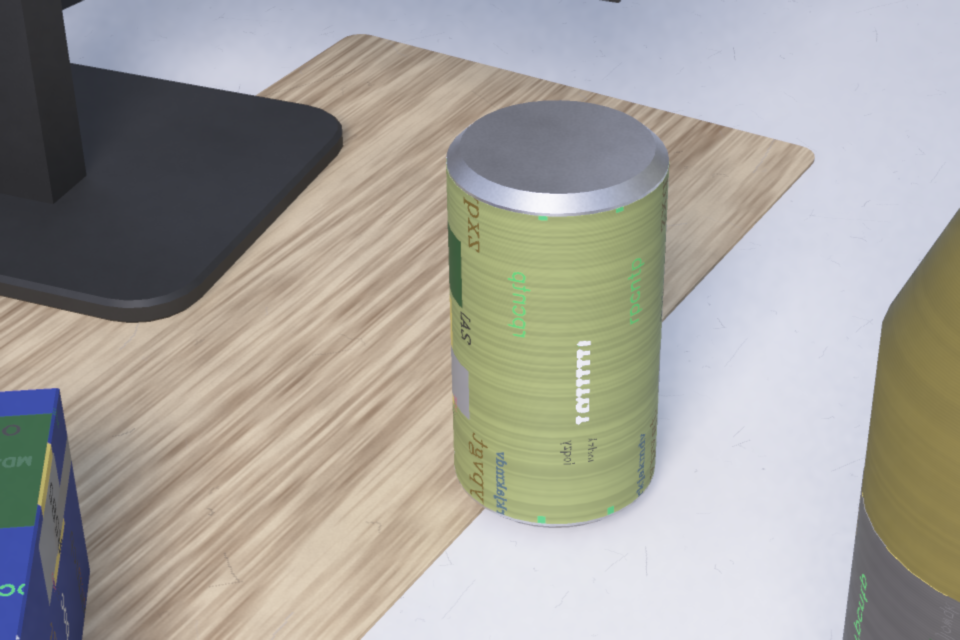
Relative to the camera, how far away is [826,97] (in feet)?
2.80

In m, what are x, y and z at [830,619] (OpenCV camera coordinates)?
(0.105, 0.090, 0.570)

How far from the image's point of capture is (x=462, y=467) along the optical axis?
0.61 m

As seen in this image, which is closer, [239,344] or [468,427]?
[468,427]

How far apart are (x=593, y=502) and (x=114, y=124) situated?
325 millimetres

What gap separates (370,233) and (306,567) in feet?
0.66

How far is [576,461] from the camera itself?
58.6 centimetres

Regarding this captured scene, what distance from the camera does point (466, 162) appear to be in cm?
55.4

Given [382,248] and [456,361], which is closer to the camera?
[456,361]

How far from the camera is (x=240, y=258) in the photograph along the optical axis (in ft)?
2.44

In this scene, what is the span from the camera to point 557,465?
0.59m

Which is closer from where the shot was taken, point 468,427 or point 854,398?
point 468,427

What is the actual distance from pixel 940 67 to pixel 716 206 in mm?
173

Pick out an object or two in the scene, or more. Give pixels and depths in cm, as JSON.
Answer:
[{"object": "can", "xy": [556, 309], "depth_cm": 55.4}]

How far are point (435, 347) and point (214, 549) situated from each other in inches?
5.11

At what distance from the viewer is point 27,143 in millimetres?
749

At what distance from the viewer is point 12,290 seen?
2.351 ft

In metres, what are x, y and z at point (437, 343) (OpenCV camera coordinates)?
(-0.015, 0.009, 0.693)
